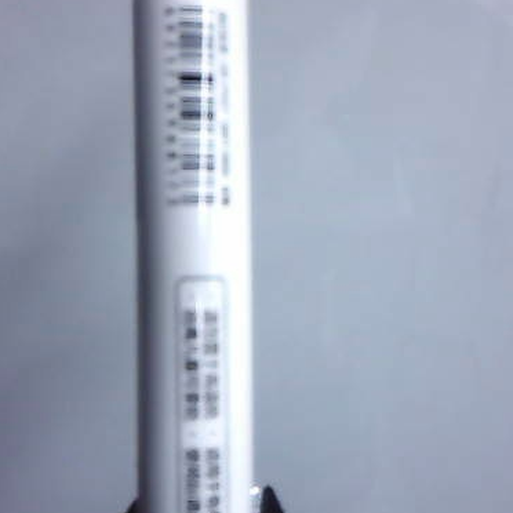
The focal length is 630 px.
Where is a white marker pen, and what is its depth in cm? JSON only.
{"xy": [192, 58], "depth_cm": 7.2}
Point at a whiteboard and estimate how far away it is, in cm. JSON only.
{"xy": [461, 82], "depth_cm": 30.1}
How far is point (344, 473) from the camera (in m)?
0.46
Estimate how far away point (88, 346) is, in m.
0.41
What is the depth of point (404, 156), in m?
0.32
